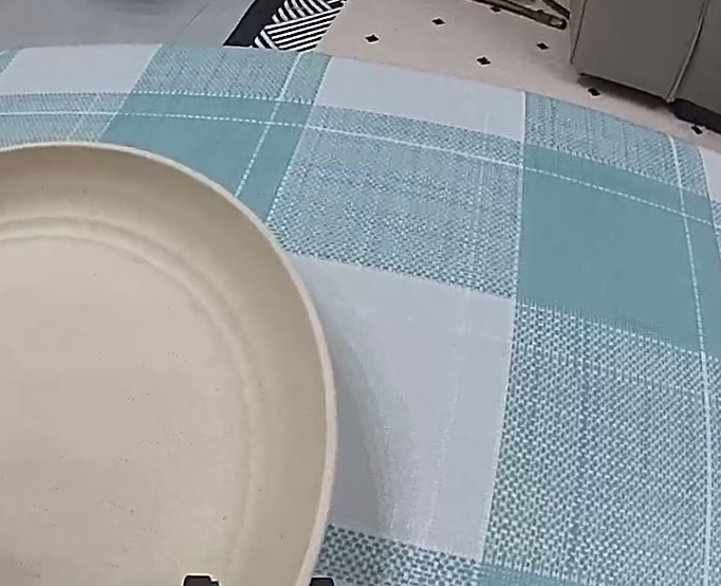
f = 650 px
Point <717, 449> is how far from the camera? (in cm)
Close to 15.6 cm.

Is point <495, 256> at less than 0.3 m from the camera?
yes

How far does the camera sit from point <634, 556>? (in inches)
Looks like 5.4 in.

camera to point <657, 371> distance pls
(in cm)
Roughly 17.0 cm.

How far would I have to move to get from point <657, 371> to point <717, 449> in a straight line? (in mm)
It's about 28 mm.

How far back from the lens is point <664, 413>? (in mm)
The depth is 162 mm.

